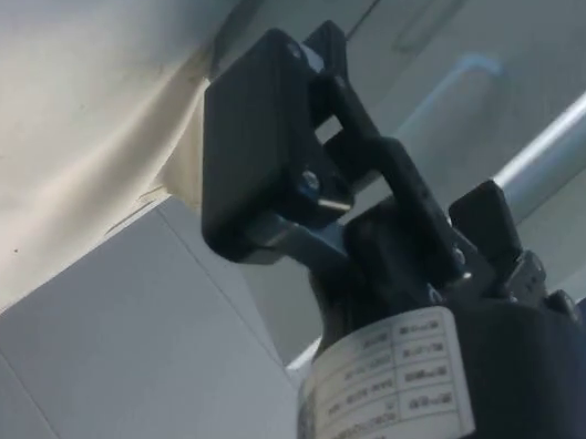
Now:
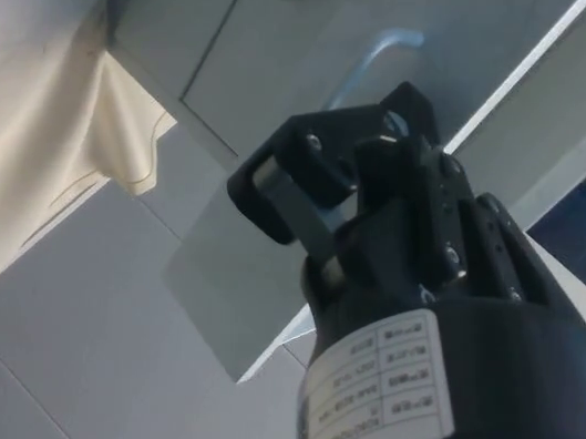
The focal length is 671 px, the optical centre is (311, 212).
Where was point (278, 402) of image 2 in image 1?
[278, 437]
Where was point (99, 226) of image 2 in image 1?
[119, 243]
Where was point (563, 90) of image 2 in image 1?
out of view
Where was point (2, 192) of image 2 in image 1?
[83, 199]
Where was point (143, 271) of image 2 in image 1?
[158, 292]
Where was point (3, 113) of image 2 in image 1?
[107, 126]
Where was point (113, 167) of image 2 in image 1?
[180, 187]
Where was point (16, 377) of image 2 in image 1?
[19, 385]
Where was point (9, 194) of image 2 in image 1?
[88, 202]
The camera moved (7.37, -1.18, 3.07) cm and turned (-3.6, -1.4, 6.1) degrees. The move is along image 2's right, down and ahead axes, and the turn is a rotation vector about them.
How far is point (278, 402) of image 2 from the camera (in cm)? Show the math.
In image 1: (278, 437)
Lens distortion: small
Without the rotation = (278, 437) rotated by (3.6, 1.4, -6.1) degrees = (316, 392)
Disparity in x = 316 − 278 = 38 px
Pixels from centre = 316 − 311 = 5 px
Depth = (focal length × move right − pixels from centre × move ahead) / disparity = (671 × 7.37 − 5 × 3.07) / 38 = (4945.27 − 15.35) / 38 = 4929.92 / 38 = 129.7 cm
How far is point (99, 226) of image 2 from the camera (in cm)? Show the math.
In image 1: (119, 243)
Lens distortion: small
Without the rotation = (119, 243) rotated by (3.6, 1.4, -6.1) degrees = (139, 220)
Disparity in x = 139 − 99 = 40 px
Pixels from centre = 139 − 311 = -172 px
Depth = (focal length × move right − pixels from centre × move ahead) / disparity = (671 × 7.37 − (-172) × 3.07) / 40 = (4945.27 − (-528.04)) / 40 = 5473.31 / 40 = 136.8 cm
